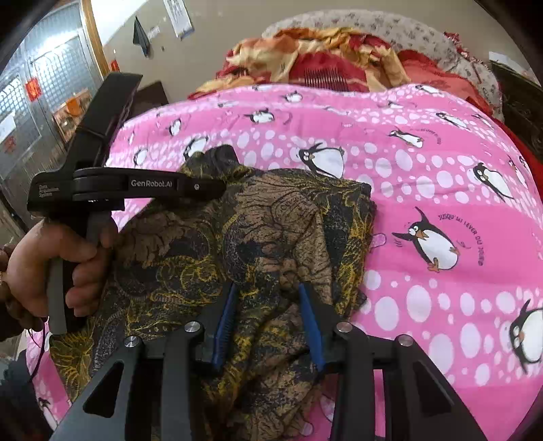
> From where the camera is, is the point at <438, 262> the more distant one compared to the pink penguin-print sheet at <441, 176>?
[1] Yes [2] No
[2]
> closer to camera: the point at <356, 275> or the point at <204, 313>?
[1] the point at <356, 275> [2] the point at <204, 313>
[2]
> depth of the point at <378, 268>
[1] 0.066 metres [2] 0.367 metres [3] 0.207 metres [4] 0.117 metres
[4]
> Of the two, the point at <336, 275> and the point at <191, 98>, which one is farther back?
[1] the point at <191, 98> [2] the point at <336, 275>
[1]
> What's the camera depth reading for the point at <416, 320>?
[1] 0.184 metres [2] 0.084 metres
[2]
> need distance the point at <336, 275> to the pink penguin-print sheet at <441, 176>
[1] 0.131 metres [2] 0.077 metres
[1]
> Estimate the true distance between the point at <438, 262> and the point at <191, 98>.
[1] 0.614 metres [2] 1.783 metres [3] 0.876 metres [4] 1.250 metres
[1]
> Could you tell me how far apart the point at <204, 313> and the point at <356, 275> really are?
[1] 0.084 metres [2] 0.157 metres
[1]
